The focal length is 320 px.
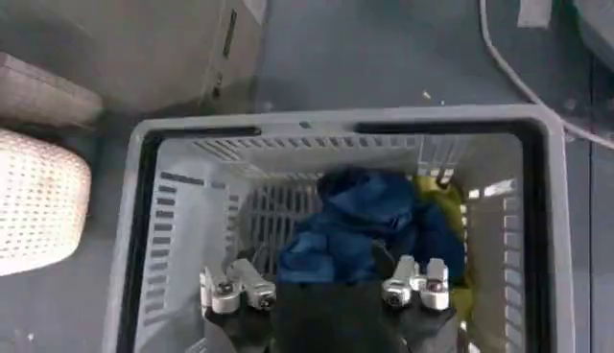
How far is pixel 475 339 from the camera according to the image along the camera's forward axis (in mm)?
466

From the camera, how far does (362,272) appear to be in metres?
0.475

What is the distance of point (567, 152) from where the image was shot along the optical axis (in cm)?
52.9

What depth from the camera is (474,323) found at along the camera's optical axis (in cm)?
47.2

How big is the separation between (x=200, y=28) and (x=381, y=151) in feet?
1.247

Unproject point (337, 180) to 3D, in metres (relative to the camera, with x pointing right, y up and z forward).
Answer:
(0.049, 0.000, 0.530)

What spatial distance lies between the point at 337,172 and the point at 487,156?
9.22 inches

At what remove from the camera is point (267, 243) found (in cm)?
62.4

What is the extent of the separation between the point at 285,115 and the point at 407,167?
22.4 cm

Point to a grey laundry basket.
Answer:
[336,123]

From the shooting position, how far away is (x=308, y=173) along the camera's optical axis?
57.6cm

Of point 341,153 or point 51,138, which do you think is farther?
point 51,138

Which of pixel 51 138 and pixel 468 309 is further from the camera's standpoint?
pixel 51 138

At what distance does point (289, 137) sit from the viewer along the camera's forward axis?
0.403 m

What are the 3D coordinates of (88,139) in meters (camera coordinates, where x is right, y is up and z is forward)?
(-0.596, 0.112, 0.855)

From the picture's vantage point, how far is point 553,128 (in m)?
0.283

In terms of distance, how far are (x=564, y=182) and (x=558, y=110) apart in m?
0.361
